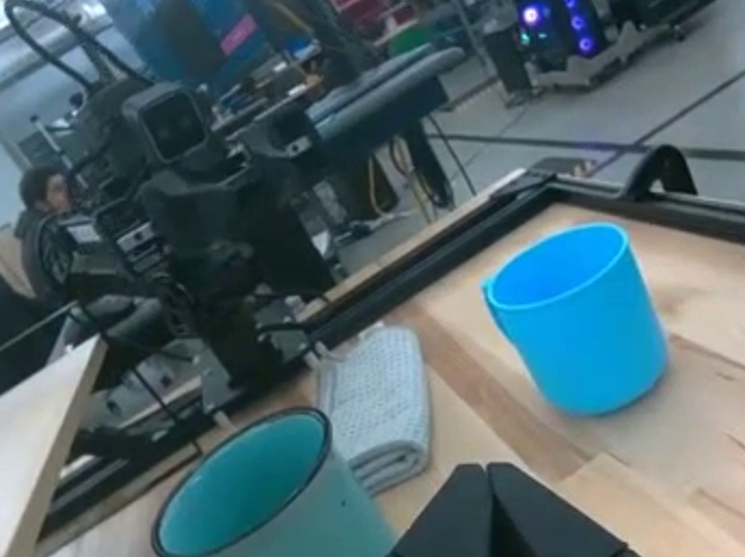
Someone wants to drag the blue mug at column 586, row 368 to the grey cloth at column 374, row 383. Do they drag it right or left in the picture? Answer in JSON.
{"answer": "left"}

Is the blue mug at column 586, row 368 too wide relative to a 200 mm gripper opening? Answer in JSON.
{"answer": false}

